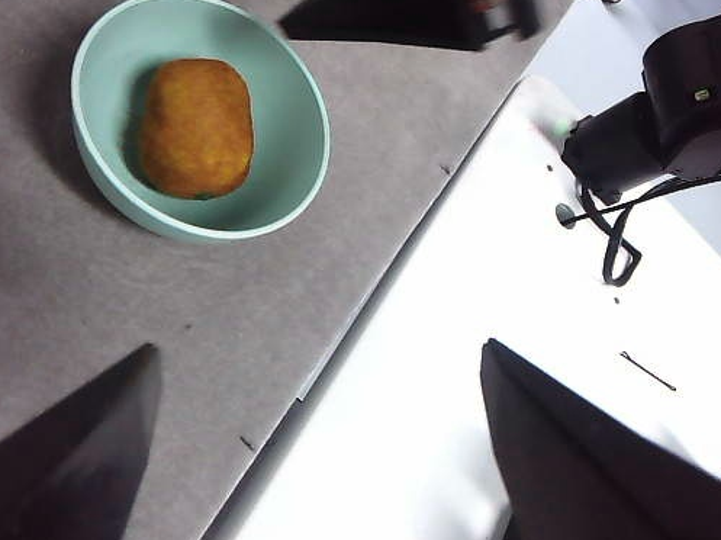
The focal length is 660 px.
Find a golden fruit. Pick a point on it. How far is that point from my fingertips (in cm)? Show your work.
Where the fingertips would meet: pixel (328, 359), depth ≈ 12.3 cm
Golden fruit: pixel (198, 127), depth ≈ 30.3 cm
Forward = object depth - fingertip depth = 30.3 - 12.3 = 18.0 cm
Right of the fingertips ≈ -5.8 cm
Down from the fingertips ≈ -6.4 cm
Distance = √(forward² + right² + down²) = √(18.0² + (-5.8)² + (-6.4)²) = 20.0 cm
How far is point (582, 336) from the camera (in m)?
0.446
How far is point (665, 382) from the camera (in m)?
0.474
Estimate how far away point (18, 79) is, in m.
0.312
